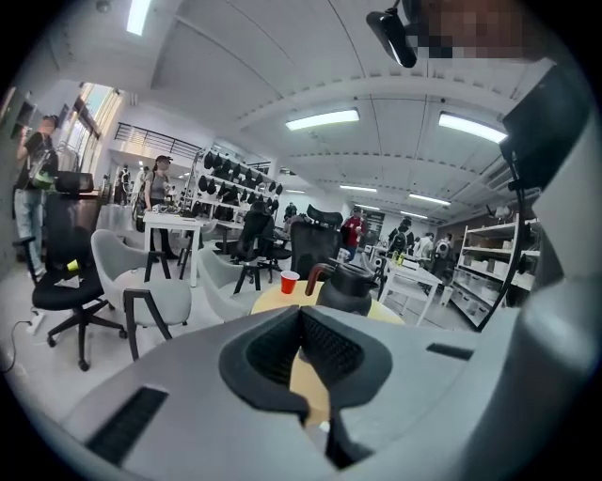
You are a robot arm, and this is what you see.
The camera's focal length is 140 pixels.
What's the length of the vector from the spot at pixel 291,131 to the kettle located at 346,289?
Answer: 3.51 meters
